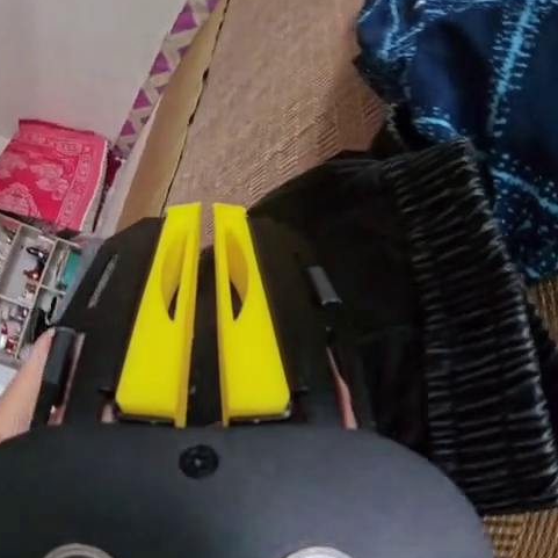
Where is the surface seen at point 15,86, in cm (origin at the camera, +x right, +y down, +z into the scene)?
(-318.0, -226.1, 264.7)

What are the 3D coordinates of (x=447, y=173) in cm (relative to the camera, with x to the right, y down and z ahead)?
(11.8, -6.5, 20.5)

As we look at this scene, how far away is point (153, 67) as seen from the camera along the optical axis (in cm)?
262.7

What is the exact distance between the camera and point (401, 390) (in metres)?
0.22

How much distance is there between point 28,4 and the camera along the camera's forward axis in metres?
1.71

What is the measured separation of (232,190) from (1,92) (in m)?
4.50

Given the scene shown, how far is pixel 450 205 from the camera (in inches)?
8.05

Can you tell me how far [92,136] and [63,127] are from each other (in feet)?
1.48

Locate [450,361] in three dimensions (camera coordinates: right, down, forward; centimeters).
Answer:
(10.7, 5.3, 19.3)

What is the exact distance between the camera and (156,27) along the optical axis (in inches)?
86.46

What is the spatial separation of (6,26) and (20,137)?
1.64 metres

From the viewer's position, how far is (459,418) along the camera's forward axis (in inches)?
6.93

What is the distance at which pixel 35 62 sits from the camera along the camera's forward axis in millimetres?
2373

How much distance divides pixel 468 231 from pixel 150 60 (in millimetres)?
3414

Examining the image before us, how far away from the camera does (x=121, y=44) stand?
2333mm

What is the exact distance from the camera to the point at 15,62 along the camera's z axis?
7.599 ft

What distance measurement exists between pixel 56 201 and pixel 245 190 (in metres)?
4.03

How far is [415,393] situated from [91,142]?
4.63 metres
